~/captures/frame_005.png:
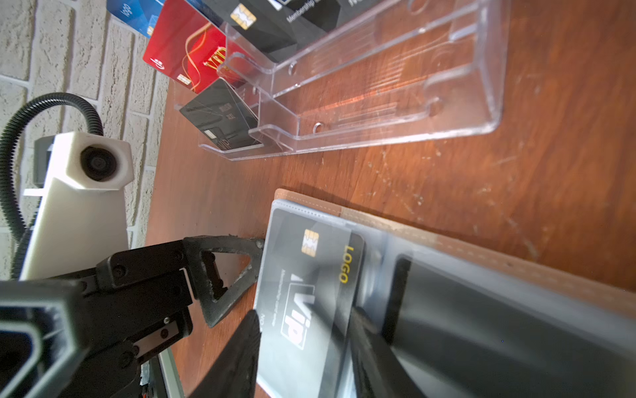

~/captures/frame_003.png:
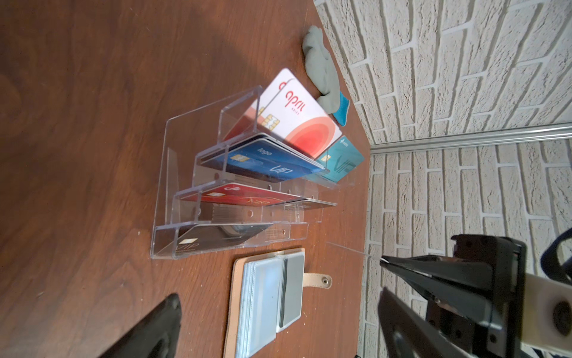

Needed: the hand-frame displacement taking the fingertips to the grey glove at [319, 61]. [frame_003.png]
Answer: For the jaws to reach the grey glove at [319, 61], they need to travel 0.074 m right, 0.113 m up and 0.349 m forward.
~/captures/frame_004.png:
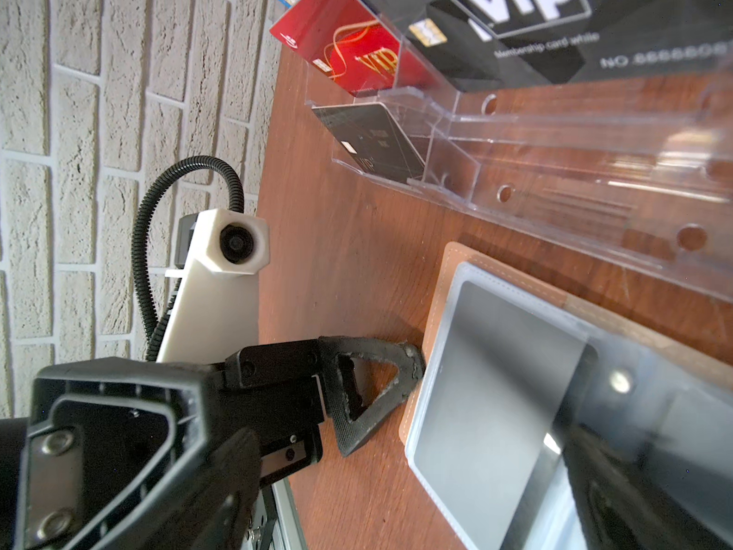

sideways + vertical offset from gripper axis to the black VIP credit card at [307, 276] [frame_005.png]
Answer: The planar move that aligns the end effector with the black VIP credit card at [307, 276] is 0.002 m right and 0.003 m up.
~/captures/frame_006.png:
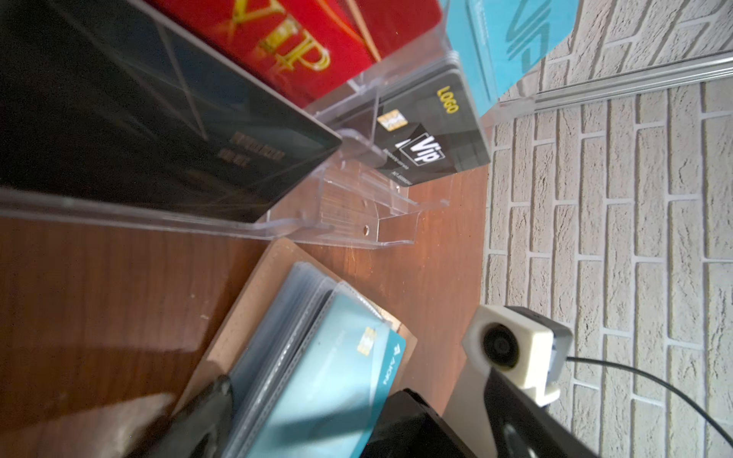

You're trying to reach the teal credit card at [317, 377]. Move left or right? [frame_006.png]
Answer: Relative to the end effector, the teal credit card at [317, 377] falls on the left.
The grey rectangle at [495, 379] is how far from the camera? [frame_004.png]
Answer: The depth at the grey rectangle at [495, 379] is 0.118 m.
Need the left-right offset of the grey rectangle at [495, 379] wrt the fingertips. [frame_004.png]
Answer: Measured left/right from the fingertips, the grey rectangle at [495, 379] sits 0.033 m right.
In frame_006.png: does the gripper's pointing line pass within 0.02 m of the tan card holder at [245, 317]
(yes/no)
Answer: no
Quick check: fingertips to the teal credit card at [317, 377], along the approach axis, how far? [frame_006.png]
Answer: Projected onto the approach axis, the distance from the fingertips to the teal credit card at [317, 377] comes to 0.008 m.
